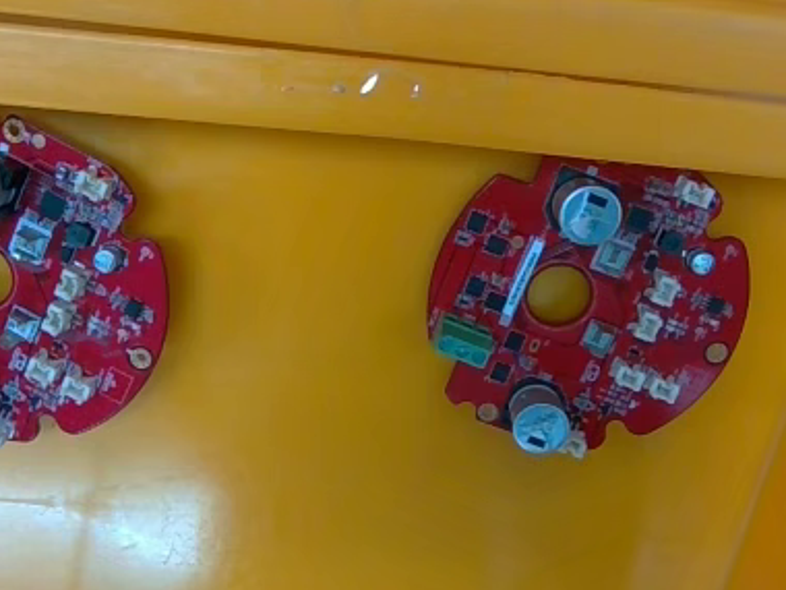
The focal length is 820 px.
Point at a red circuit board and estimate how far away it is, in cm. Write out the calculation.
Location: (658, 239)
Opposite edges: (429, 294), (744, 321)
Apparent size = √((744 − 429)² + (321 − 294)²) = 316 px
Physical size ≈ 9.2 cm
Depth = focal length × physical size / apparent size = 820 × 9.2 / 316 = 23.9 cm
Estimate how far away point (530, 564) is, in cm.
28.4
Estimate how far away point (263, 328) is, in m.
0.245
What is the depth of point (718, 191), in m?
0.234
